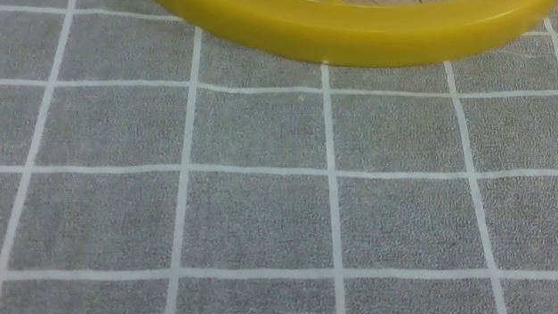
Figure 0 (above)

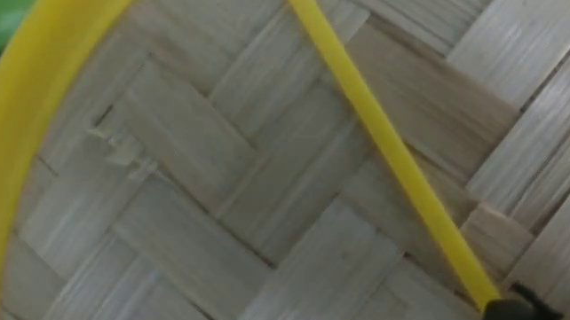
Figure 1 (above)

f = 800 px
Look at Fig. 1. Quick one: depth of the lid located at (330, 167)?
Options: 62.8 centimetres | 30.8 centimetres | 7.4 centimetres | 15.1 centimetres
15.1 centimetres
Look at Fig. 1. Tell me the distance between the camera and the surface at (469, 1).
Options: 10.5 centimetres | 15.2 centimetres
15.2 centimetres
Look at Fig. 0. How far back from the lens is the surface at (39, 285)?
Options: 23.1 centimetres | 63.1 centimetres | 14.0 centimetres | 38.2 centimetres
23.1 centimetres
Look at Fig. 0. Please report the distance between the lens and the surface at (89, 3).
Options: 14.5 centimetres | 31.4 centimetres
31.4 centimetres
